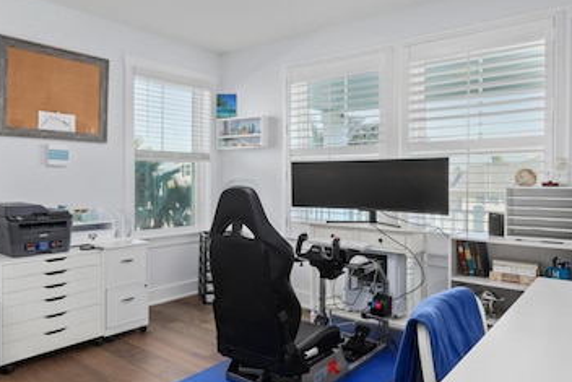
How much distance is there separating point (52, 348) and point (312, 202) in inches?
86.1

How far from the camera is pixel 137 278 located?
11.2 feet

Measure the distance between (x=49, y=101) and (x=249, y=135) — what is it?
1.82 m

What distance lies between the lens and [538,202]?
9.51ft

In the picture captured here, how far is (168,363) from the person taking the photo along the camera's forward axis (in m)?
2.89

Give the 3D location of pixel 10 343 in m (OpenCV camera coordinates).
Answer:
(-1.71, 0.95, 2.69)

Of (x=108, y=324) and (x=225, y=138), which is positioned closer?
(x=108, y=324)

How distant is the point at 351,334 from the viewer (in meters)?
3.53

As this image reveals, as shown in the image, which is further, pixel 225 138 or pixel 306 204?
pixel 225 138

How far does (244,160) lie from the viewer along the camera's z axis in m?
4.65

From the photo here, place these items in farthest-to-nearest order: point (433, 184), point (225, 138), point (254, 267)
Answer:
point (225, 138) → point (433, 184) → point (254, 267)

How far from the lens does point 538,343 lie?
1330 mm

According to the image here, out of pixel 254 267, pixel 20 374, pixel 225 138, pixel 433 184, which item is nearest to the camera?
pixel 254 267

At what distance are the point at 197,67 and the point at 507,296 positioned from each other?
346 centimetres

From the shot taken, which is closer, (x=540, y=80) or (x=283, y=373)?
(x=283, y=373)

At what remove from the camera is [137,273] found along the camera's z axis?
3425 millimetres

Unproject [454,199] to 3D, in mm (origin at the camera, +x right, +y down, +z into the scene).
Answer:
(1249, 59, 3426)

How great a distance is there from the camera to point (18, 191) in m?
3.22

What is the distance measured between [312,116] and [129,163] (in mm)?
1737

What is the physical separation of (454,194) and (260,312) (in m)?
1.94

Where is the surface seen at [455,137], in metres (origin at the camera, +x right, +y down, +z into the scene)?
(1.26, -0.40, 3.41)

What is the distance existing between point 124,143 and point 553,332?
3456 mm

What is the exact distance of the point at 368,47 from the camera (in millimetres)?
3805
